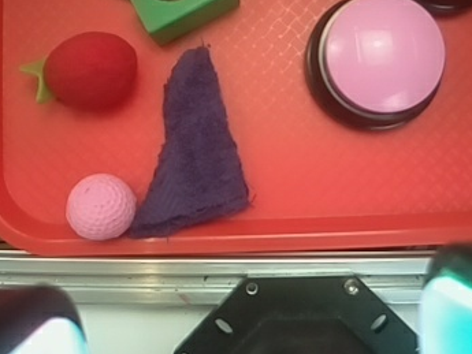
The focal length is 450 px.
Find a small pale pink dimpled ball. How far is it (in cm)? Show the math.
Position in the image: (101, 207)
Edges: (66, 207), (136, 207)
Apparent size = 136 − 66 = 70 px
Physical size ≈ 3.9 cm
Depth = focal length × physical size ÷ apparent size = 450 × 3.9 ÷ 70 = 25.1 cm
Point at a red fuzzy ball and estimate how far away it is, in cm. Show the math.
Position in the image: (95, 70)
Edges: (43, 71), (137, 71)
Apparent size = 137 − 43 = 94 px
Physical size ≈ 5.7 cm
Depth = focal length × physical size ÷ apparent size = 450 × 5.7 ÷ 94 = 27.3 cm
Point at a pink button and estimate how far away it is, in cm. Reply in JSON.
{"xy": [382, 55], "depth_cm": 25.7}
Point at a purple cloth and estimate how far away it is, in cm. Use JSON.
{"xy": [199, 148], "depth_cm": 27.9}
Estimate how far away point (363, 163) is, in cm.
28.9
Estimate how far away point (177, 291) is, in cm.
27.9
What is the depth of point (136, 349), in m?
0.281
